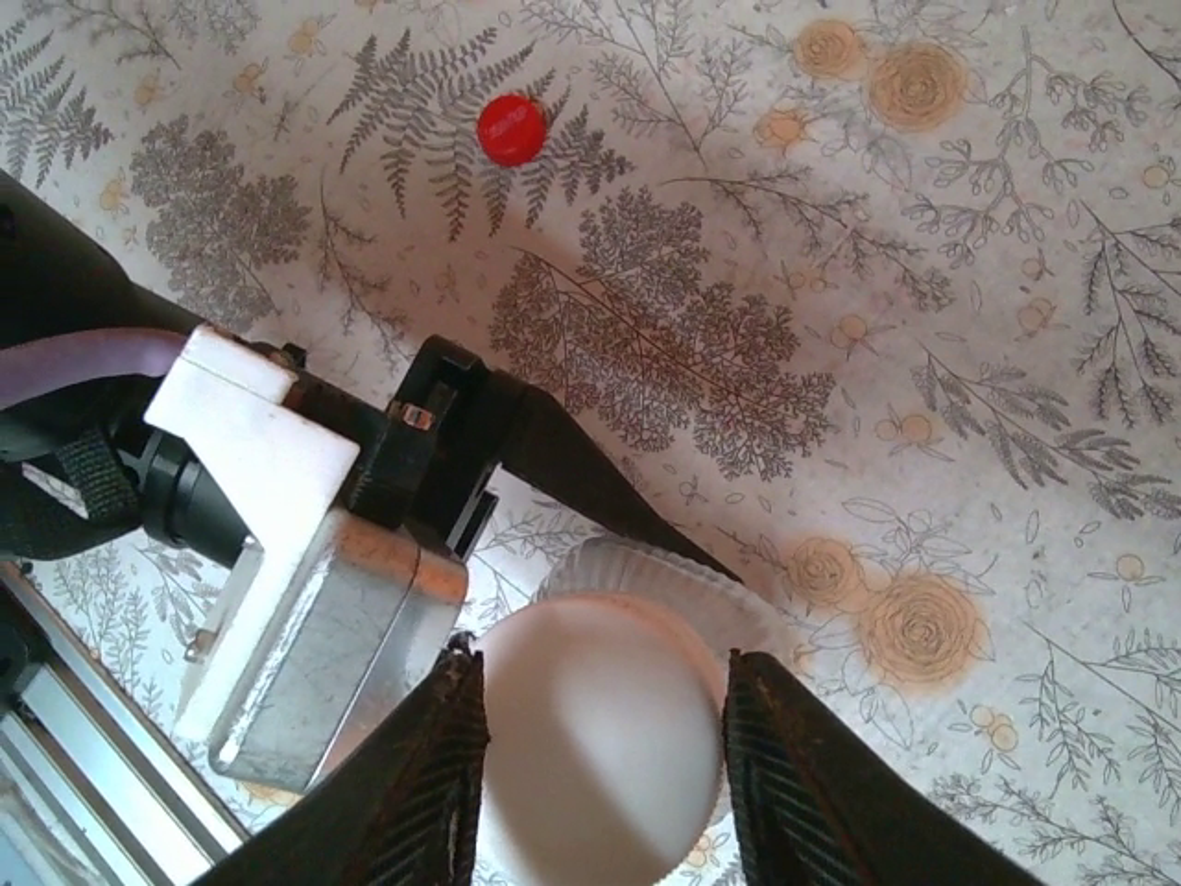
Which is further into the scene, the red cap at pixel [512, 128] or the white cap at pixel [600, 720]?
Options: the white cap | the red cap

the red cap

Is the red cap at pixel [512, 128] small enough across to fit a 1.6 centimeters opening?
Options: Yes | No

No

